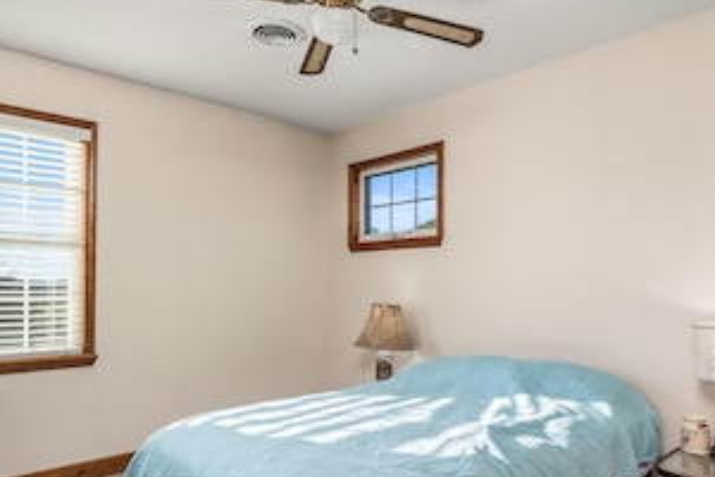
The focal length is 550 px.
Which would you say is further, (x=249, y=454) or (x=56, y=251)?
(x=56, y=251)

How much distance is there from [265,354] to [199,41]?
232 cm

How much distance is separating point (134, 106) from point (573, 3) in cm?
279

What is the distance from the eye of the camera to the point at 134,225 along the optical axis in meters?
3.85

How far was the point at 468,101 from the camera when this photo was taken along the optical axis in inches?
149

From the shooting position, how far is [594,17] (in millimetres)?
2750

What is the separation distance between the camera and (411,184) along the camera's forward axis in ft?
13.8

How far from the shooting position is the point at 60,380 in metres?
3.49

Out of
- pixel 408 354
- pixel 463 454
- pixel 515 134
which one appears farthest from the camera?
pixel 408 354

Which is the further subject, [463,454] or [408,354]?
[408,354]

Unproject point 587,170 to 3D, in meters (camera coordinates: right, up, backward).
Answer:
(1.34, 0.38, -3.06)

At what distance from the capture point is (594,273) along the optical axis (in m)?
2.98

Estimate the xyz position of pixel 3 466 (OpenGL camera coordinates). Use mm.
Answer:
(-1939, -1290, -3260)

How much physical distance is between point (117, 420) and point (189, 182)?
1659mm

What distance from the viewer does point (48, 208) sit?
3.62m

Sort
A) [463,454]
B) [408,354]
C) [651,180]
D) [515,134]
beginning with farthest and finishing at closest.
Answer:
[408,354] → [515,134] → [651,180] → [463,454]

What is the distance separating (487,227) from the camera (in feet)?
11.8

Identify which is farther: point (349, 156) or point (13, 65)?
point (349, 156)

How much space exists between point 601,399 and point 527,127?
5.62 feet

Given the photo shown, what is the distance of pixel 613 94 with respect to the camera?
2.97 meters

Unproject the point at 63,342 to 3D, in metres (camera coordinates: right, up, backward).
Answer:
(-1.78, -0.66, -3.62)

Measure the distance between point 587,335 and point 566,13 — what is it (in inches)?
67.2

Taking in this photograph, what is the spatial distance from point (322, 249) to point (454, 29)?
284 centimetres
